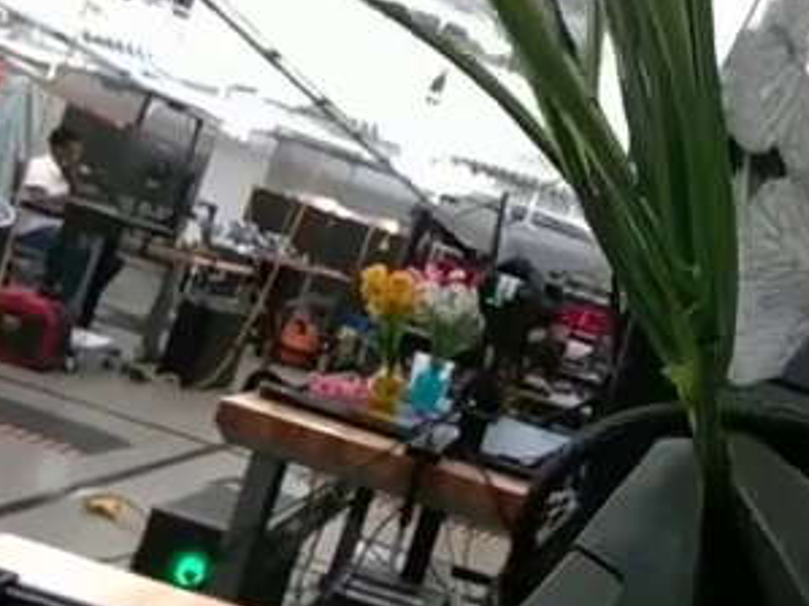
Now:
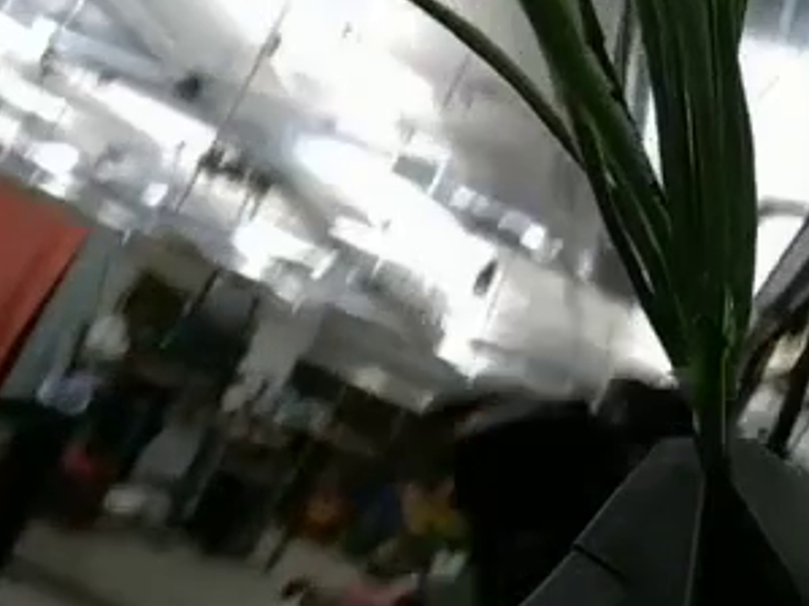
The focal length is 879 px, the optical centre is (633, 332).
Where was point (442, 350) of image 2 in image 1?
[402, 165]
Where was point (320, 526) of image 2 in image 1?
[298, 352]
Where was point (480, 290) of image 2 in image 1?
[434, 99]
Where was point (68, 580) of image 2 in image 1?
[47, 420]
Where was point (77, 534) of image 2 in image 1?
[47, 374]
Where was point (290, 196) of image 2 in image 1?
[218, 8]
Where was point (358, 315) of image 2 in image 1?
[311, 135]
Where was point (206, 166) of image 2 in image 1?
out of view
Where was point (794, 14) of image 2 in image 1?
out of view
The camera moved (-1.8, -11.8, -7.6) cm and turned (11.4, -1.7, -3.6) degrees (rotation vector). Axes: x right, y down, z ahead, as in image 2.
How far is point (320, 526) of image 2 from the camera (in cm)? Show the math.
In image 1: (298, 352)
Lens distortion: small
Without the rotation = (298, 352) rotated by (-11.4, 1.7, 3.6) degrees = (314, 508)
Parallax in y = 508 - 526 = -18 px
Pixels from centre = 508 - 332 = 176 px
Depth = (focal length * move down - pixels from centre * move ahead) / parallax = (879 * (-11.8) - 176 * (-7.6)) / (-18) = (-10372.2 - (-1337.6)) / (-18) = -9034.6 / (-18) = 501.9 cm
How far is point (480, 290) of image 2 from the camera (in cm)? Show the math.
In image 1: (434, 99)
Lens distortion: small
Without the rotation = (434, 99) rotated by (-11.4, 1.7, 3.6) degrees = (476, 269)
Parallax in y = 269 - 290 = -21 px
Pixels from centre = 269 - 332 = -63 px
Depth = (focal length * move down - pixels from centre * move ahead) / parallax = (879 * (-11.8) - (-63) * (-7.6)) / (-21) = (-10372.2 - 478.8) / (-21) = -10851 / (-21) = 516.7 cm
